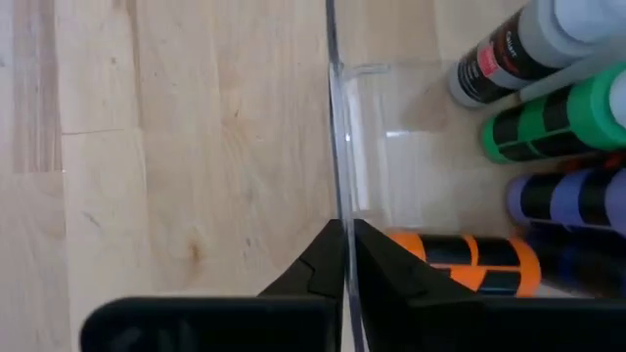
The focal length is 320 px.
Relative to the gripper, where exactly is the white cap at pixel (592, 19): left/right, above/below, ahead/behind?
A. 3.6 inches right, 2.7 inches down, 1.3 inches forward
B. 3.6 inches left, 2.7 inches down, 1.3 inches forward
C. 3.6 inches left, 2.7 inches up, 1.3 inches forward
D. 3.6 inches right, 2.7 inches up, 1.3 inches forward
D
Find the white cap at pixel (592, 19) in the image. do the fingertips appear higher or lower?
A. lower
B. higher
A
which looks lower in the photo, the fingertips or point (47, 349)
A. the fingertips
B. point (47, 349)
B
